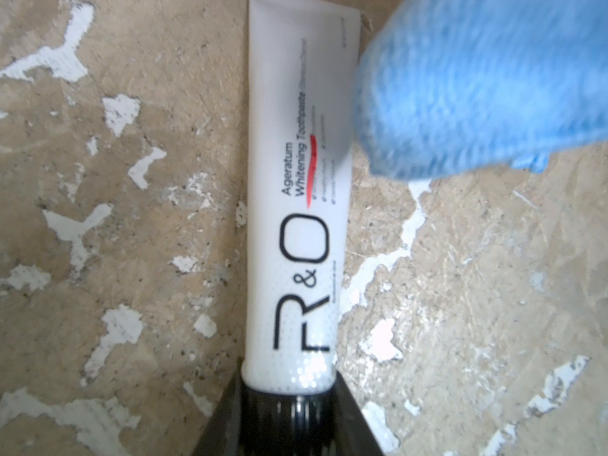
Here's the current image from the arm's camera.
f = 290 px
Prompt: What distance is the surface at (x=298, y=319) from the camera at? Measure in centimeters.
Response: Roughly 8.1 cm.

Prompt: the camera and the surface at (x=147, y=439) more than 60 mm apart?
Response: Yes

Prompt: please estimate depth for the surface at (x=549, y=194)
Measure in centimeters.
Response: Depth: 13.5 cm.

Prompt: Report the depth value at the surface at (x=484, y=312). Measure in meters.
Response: Approximately 0.119 m.

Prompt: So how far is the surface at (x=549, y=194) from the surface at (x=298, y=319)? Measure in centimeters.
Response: About 13.0 cm apart.

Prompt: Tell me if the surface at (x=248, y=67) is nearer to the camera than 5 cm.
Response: No

